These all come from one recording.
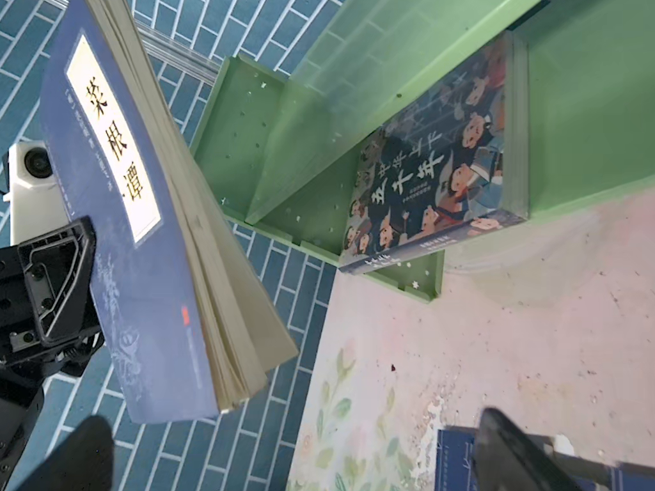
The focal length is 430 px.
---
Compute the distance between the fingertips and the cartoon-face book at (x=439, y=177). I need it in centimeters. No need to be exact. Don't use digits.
Thirty-four centimetres.
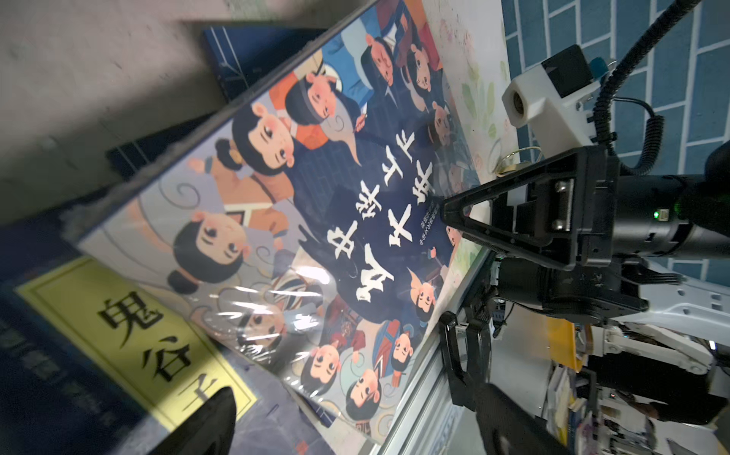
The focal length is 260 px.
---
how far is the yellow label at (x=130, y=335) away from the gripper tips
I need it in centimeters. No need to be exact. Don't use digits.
Eight centimetres.
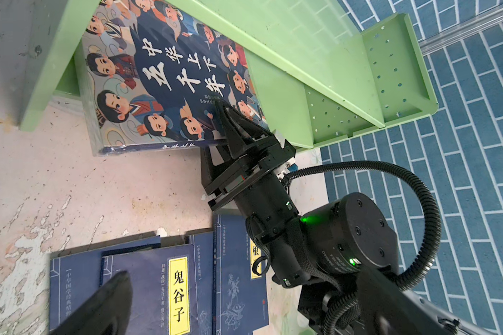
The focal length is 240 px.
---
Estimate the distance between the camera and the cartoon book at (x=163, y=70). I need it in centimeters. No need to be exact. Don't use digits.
Twenty-six centimetres.
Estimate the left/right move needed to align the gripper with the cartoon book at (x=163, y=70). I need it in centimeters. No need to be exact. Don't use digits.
Eight centimetres left.
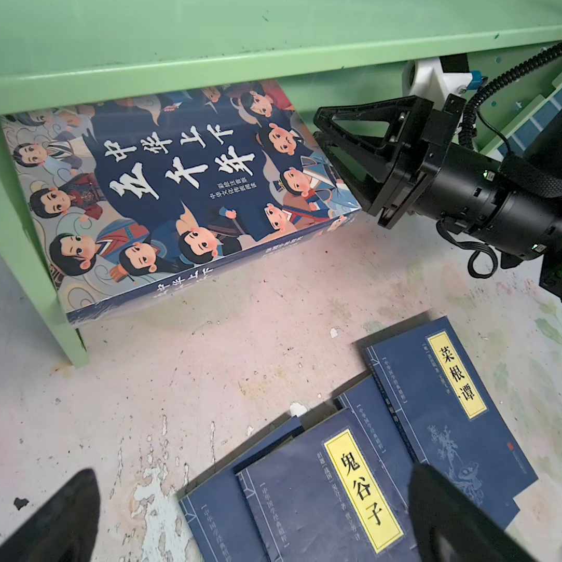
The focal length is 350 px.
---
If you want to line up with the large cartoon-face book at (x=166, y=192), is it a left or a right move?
Left.
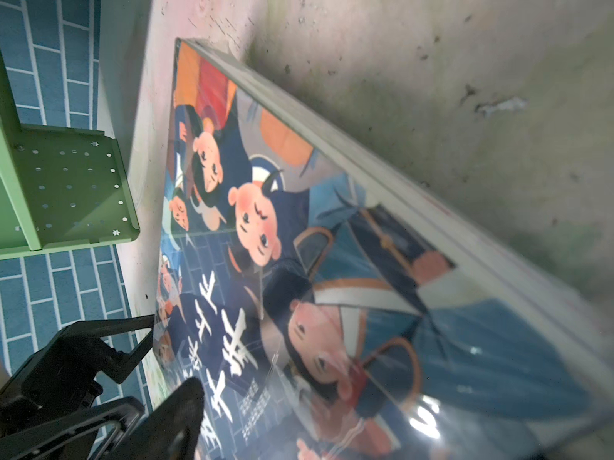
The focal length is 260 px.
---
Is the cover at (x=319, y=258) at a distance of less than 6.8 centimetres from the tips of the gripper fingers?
Yep.
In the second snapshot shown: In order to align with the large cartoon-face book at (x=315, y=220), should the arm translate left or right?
Left.
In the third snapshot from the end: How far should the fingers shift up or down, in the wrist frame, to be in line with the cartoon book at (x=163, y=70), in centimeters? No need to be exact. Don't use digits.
Four centimetres up.
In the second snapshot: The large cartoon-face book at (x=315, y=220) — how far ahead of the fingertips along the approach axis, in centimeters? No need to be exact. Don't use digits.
Five centimetres.
